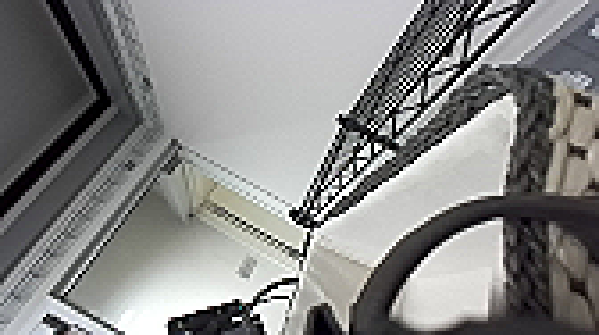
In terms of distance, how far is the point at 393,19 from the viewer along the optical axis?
645 mm

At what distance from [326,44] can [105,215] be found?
1.351 metres

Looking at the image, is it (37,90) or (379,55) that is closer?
(379,55)

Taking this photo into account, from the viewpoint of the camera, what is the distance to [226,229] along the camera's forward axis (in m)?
3.135

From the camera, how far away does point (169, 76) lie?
1.242m

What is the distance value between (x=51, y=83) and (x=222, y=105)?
3.039 ft

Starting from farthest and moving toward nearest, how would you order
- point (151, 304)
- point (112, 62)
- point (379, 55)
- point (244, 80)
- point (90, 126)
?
point (151, 304), point (90, 126), point (112, 62), point (244, 80), point (379, 55)

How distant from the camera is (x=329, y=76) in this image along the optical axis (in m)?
0.839

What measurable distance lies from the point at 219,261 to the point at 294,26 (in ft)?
9.105

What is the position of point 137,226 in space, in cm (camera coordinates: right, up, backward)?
(-155.4, -56.8, -314.6)

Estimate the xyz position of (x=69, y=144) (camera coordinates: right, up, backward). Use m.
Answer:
(-1.170, 0.137, -1.638)

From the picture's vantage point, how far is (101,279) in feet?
9.621

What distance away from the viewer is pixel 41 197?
1.471 m

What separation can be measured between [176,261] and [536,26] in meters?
3.191

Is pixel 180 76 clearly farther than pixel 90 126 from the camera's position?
No

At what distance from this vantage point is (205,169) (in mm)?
1857

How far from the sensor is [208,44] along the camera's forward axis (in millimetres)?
980

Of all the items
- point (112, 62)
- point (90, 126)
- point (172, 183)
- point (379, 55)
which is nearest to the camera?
point (379, 55)

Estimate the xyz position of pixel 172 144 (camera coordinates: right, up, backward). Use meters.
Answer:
(-0.664, 0.146, -1.754)

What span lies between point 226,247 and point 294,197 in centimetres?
175.8

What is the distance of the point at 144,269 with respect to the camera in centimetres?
300.7

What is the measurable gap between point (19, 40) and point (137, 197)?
82.1 cm

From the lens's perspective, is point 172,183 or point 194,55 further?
point 172,183
